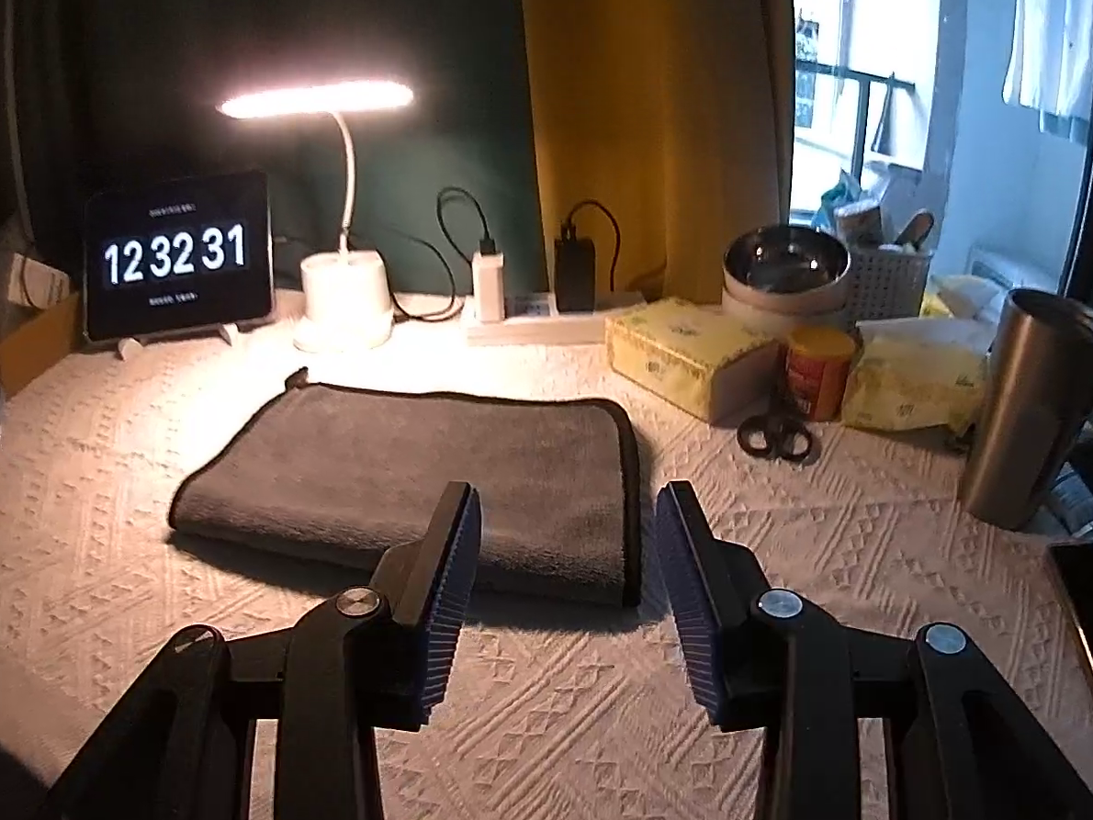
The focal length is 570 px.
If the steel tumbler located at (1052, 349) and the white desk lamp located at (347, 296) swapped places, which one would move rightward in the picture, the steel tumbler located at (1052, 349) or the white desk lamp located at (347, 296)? the white desk lamp
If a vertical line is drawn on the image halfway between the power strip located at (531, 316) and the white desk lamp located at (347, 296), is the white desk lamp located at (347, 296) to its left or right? left
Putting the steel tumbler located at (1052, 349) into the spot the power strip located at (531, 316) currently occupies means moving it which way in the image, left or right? left
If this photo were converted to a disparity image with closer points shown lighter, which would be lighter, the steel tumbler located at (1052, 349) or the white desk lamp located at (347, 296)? the steel tumbler
